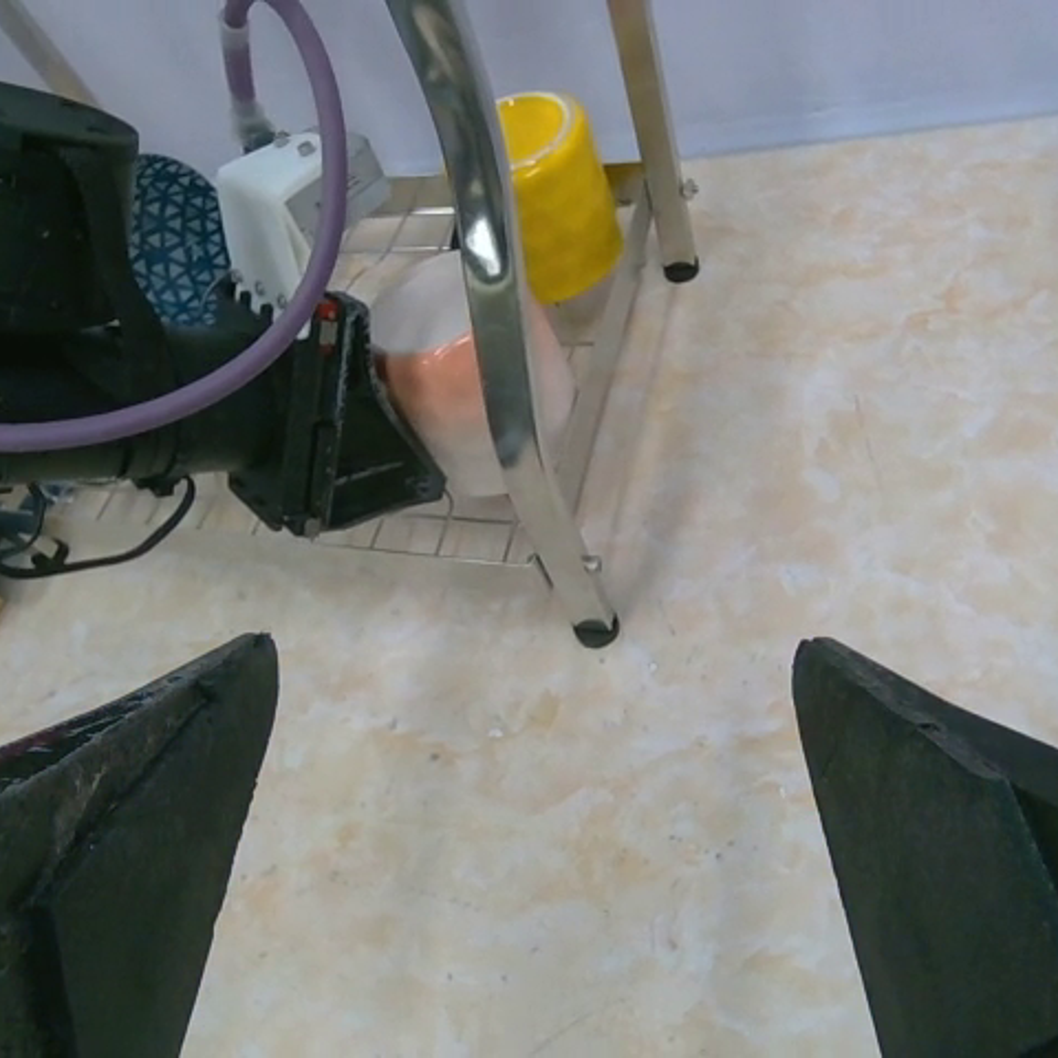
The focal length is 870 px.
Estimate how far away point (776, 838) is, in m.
0.366
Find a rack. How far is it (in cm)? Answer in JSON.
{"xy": [525, 512], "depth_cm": 35.2}
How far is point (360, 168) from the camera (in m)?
0.309
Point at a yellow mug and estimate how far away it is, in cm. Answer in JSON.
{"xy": [569, 230], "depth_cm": 46.7}
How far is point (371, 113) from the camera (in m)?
0.682
